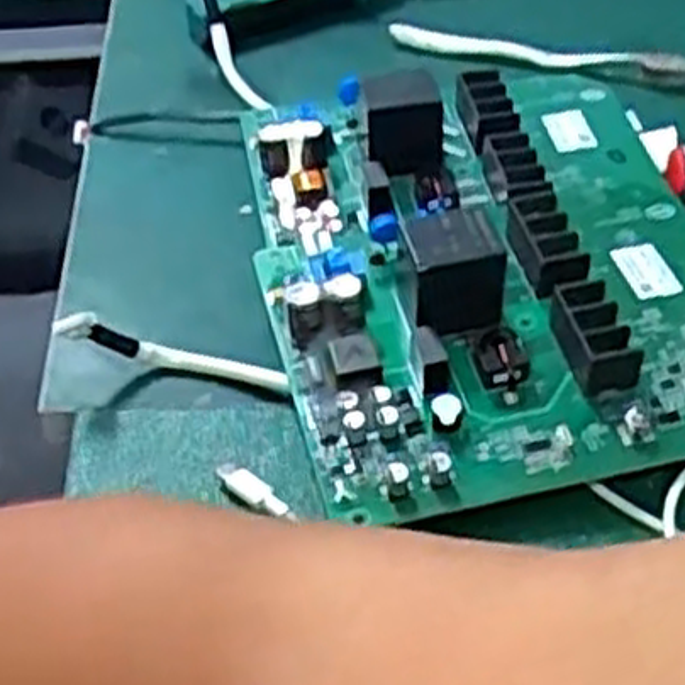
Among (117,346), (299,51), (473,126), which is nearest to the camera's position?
(117,346)

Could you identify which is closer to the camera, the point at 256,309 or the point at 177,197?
the point at 256,309

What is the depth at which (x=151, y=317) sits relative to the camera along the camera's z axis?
0.520m

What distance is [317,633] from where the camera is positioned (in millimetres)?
153

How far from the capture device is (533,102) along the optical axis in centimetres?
61.9

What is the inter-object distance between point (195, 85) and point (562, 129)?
0.209m

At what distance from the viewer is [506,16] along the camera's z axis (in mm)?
768

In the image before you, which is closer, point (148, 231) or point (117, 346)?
point (117, 346)

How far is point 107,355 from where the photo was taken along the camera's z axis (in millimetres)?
491

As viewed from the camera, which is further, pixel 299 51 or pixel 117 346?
pixel 299 51

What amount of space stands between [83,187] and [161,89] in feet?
0.336

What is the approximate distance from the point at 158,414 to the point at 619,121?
28.1cm

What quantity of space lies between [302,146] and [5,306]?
0.980m

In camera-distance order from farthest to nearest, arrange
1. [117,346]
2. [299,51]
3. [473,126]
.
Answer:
[299,51] → [473,126] → [117,346]

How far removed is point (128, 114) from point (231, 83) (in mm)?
61

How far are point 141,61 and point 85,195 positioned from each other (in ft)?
0.470

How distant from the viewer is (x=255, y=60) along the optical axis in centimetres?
70.7

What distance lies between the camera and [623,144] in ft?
1.933

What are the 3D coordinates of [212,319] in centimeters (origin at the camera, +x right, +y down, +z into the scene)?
(-5.5, -1.0, 52.0)

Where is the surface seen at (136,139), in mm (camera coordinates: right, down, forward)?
(-103, -102, 622)

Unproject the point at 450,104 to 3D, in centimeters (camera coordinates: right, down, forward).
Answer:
(5.3, -11.7, 60.2)

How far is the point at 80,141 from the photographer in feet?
2.085

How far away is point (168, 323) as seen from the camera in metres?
0.518
